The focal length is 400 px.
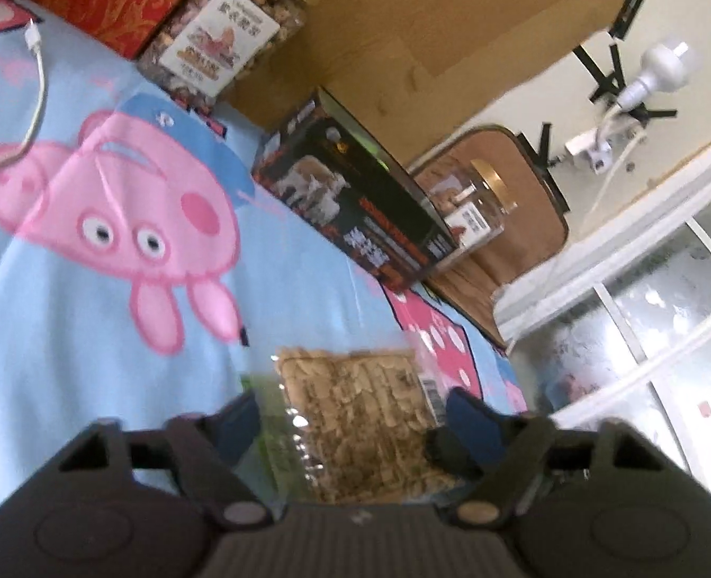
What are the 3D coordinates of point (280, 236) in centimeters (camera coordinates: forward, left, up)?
(29.1, 5.6, 4.0)

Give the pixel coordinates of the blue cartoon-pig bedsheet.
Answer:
(34,336)

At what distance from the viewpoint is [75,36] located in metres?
0.203

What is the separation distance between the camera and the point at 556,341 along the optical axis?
0.756 meters

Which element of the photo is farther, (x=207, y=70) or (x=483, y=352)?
(x=483, y=352)

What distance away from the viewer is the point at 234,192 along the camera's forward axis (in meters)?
0.275

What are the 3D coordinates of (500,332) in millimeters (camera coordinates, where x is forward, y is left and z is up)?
(830, -321, -96)

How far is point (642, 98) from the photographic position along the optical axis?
399 mm

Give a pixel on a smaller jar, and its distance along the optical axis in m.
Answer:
[478, 203], 0.492 m

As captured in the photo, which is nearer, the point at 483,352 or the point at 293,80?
the point at 293,80

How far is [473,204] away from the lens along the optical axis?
0.491 m

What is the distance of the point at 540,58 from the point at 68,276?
0.582m

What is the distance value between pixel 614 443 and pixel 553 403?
0.736m

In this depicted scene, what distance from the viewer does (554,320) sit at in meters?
0.780

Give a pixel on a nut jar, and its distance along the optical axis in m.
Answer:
(229,34), 0.258 m

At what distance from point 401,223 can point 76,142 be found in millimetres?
275

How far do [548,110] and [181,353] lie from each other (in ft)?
1.950

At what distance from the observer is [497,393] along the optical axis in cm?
50.8

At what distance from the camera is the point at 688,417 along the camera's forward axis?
0.473m

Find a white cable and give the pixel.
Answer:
[41, 85]

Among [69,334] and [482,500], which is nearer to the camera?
[482,500]
